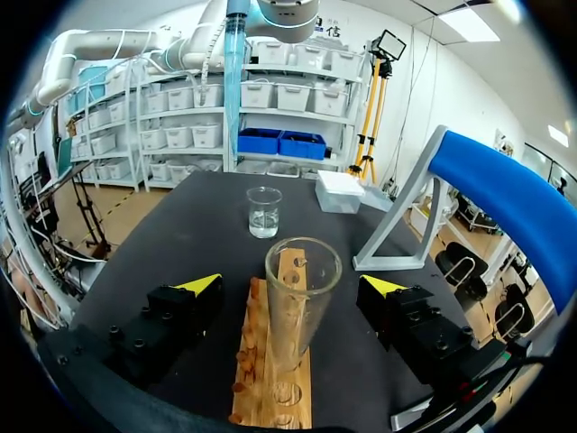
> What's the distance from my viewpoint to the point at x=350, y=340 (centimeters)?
20.2 centimeters.
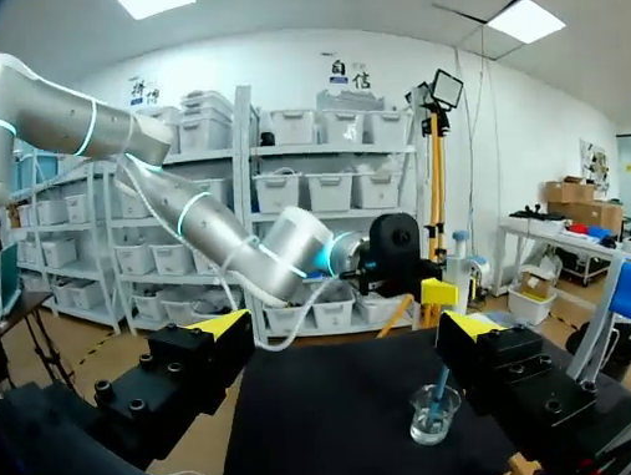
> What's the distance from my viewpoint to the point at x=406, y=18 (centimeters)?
159.7 centimeters.
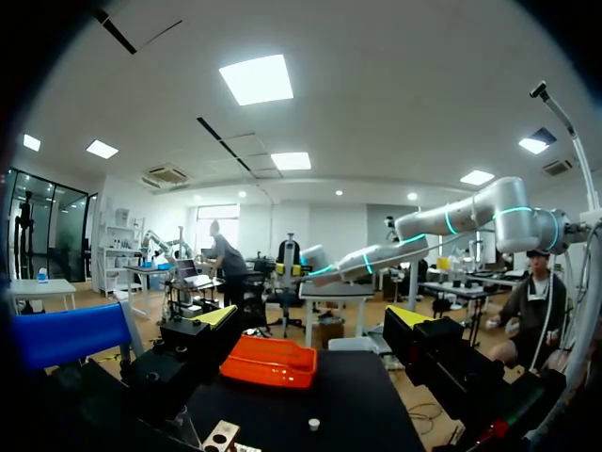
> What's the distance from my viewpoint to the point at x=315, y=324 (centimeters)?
251.7 centimeters.
